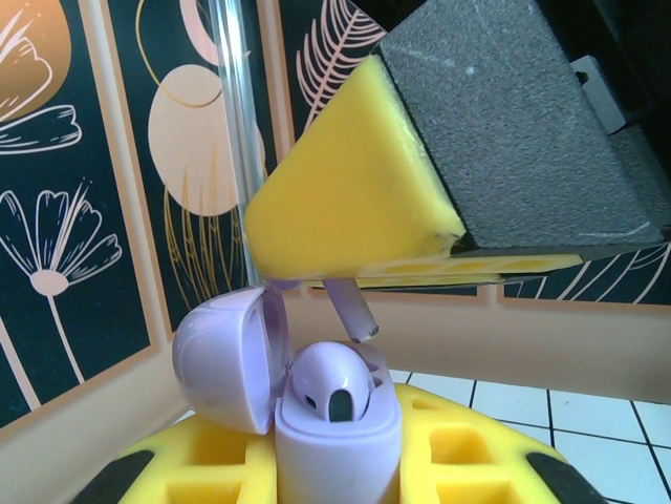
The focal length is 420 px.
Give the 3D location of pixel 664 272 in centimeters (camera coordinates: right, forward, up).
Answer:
(45.9, 57.0, -2.5)

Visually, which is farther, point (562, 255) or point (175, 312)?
point (175, 312)

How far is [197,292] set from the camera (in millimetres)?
699

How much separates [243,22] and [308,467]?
0.817 meters

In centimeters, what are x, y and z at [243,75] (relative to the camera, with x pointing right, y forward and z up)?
(-16.2, 74.4, 32.3)

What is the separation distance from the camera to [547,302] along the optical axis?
642 mm

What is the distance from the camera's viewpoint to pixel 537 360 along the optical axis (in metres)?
0.666

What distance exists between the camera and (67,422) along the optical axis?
49.9 centimetres

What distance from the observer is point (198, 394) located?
0.245ft

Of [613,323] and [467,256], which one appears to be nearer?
[467,256]

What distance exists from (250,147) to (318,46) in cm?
21.4

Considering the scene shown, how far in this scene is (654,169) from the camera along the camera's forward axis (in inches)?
2.98

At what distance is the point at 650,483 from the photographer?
0.424 m

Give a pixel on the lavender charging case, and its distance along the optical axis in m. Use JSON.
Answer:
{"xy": [336, 441], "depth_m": 0.066}

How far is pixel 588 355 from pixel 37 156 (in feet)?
2.604

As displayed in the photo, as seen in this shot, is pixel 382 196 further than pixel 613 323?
No

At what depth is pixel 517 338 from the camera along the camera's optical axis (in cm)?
67.3
